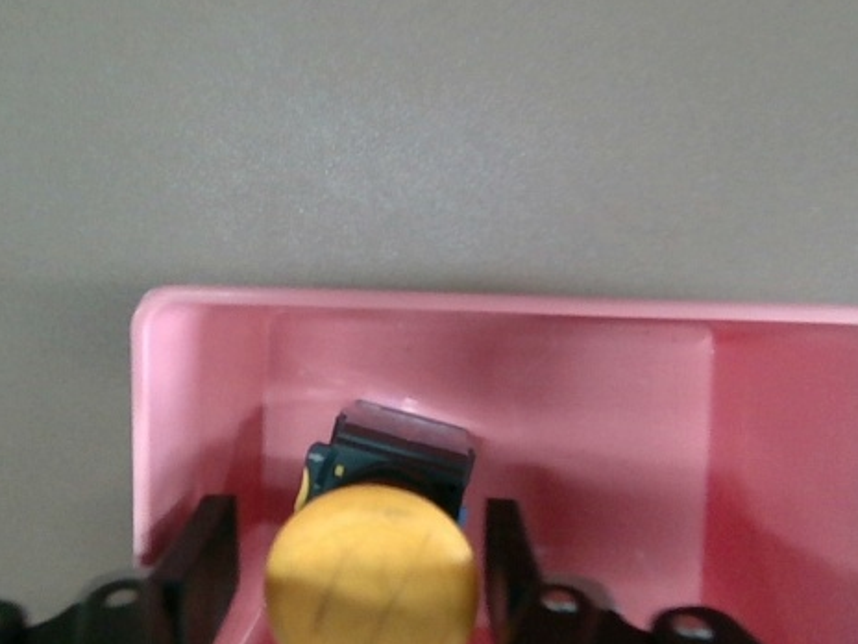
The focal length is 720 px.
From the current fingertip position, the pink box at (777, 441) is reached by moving 3.9 inches to the right, 0.8 inches up and 0.3 inches forward.
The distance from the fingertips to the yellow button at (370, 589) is 1.4 inches.
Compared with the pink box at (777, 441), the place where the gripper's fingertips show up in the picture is lower.
